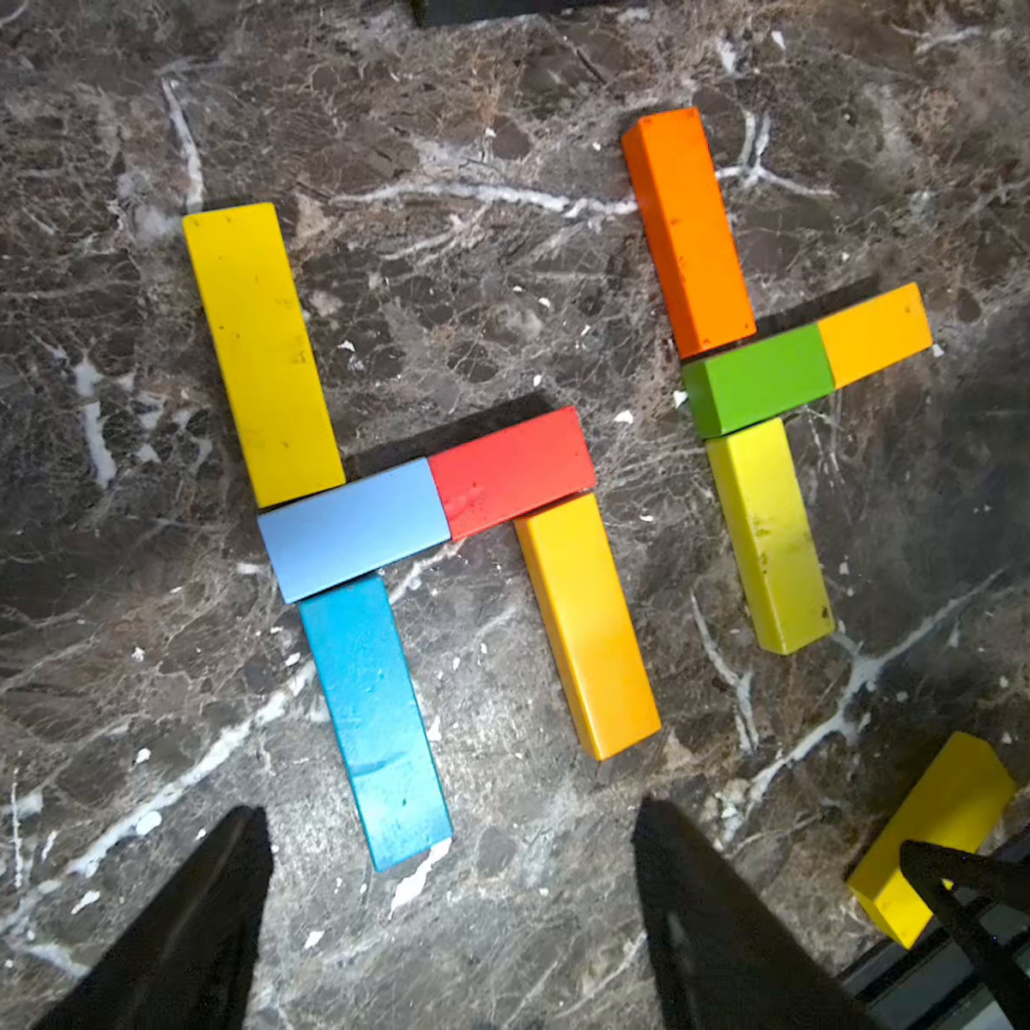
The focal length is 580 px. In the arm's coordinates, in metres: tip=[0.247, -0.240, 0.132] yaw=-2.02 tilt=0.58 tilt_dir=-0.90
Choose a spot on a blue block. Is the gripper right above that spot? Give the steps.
Blue block: at (351, 634)
Spot straight below the gripper: (360, 677)
Offset right in the picture ≈ -0.003 m
Offset up in the picture ≈ 0.013 m
Picture right, in the arm's axes = (cos(yaw), sin(yaw)) = (cos(-2.02), sin(-2.02)) = (-0.434, -0.901)
Picture up, in the arm's axes = (-sin(yaw), cos(yaw)) = (0.901, -0.434)
Move = offset right · picture right + offset up · picture up = -0.003 · (-0.434, -0.901) + 0.013 · (0.901, -0.434) = (0.013, -0.003) m
Goal = tip + move = (0.247, -0.240) + (0.013, -0.003) = (0.260, -0.243) m
Distance to move = √(0.013² + (-0.003)²) = 0.013 m
Lined up (within 0.02 m)? 0.013 < 0.02, so yes
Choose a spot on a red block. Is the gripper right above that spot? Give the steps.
Red block: at (523, 466)
Spot straight below the gripper: (360, 677)
Offset right in the picture ≈ 0.059 m
Offset up in the picture ≈ 0.067 m
Picture right, in the arm's axes = (cos(yaw), sin(yaw)) = (cos(-2.02), sin(-2.02)) = (-0.434, -0.901)
Picture up, in the arm's axes = (-sin(yaw), cos(yaw)) = (0.901, -0.434)
Move = offset right · picture right + offset up · picture up = 0.059 · (-0.434, -0.901) + 0.067 · (0.901, -0.434) = (0.035, -0.082) m
Goal = tip + move = (0.247, -0.240) + (0.035, -0.082) = (0.282, -0.322) m
Distance to move = √(0.035² + (-0.082)²) = 0.089 m
Lined up (within 0.02 m)? 0.089 ≥ 0.02, so no
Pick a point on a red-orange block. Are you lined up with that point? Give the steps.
Red-orange block: at (666, 148)
Spot straight below the gripper: (360, 677)
Offset right in the picture ≈ 0.121 m
Offset up in the picture ≈ 0.187 m
Picture right, in the arm's axes = (cos(yaw), sin(yaw)) = (cos(-2.02), sin(-2.02)) = (-0.434, -0.901)
Picture up, in the arm's axes = (-sin(yaw), cos(yaw)) = (0.901, -0.434)
Move = offset right · picture right + offset up · picture up = 0.121 · (-0.434, -0.901) + 0.187 · (0.901, -0.434) = (0.116, -0.190) m
Goal = tip + move = (0.247, -0.240) + (0.116, -0.190) = (0.363, -0.430) m
Distance to move = √(0.116² + (-0.190)²) = 0.223 m
Lined up (within 0.02 m)? 0.223 ≥ 0.02, so no
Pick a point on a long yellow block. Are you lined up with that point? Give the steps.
Long yellow block: at (237, 251)
Spot straight below the gripper: (360, 677)
Offset right in the picture ≈ -0.040 m
Offset up in the picture ≈ 0.131 m
Picture right, in the arm's axes = (cos(yaw), sin(yaw)) = (cos(-2.02), sin(-2.02)) = (-0.434, -0.901)
Picture up, in the arm's axes = (-sin(yaw), cos(yaw)) = (0.901, -0.434)
Move = offset right · picture right + offset up · picture up = -0.040 · (-0.434, -0.901) + 0.131 · (0.901, -0.434) = (0.135, -0.021) m
Goal = tip + move = (0.247, -0.240) + (0.135, -0.021) = (0.382, -0.261) m
Distance to move = √(0.135² + (-0.021)²) = 0.137 m
Lined up (within 0.02 m)? 0.137 ≥ 0.02, so no
